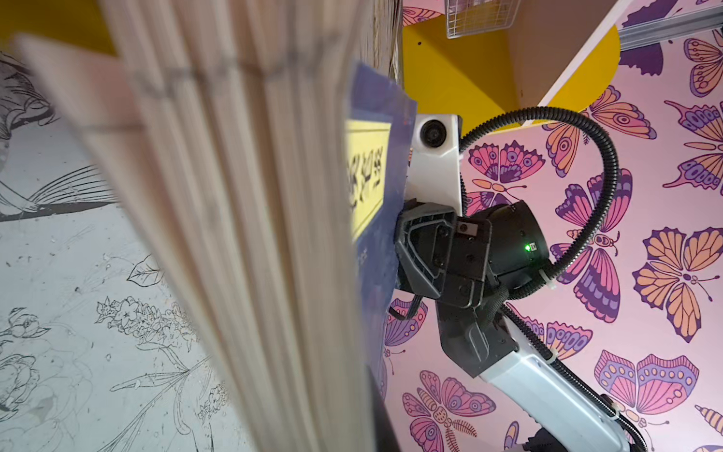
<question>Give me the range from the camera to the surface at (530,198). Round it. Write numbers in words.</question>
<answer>thirty-two inches</answer>
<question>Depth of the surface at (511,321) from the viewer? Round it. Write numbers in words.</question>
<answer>fourteen inches</answer>
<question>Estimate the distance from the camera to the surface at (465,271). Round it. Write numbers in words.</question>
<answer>ten inches</answer>
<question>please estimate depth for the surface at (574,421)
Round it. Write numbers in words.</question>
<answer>fifteen inches</answer>
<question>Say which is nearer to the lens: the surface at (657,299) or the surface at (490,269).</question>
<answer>the surface at (490,269)</answer>
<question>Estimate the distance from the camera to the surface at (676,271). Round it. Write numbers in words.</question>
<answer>thirty inches</answer>
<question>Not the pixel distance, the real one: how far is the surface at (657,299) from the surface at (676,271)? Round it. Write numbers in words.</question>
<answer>three inches</answer>
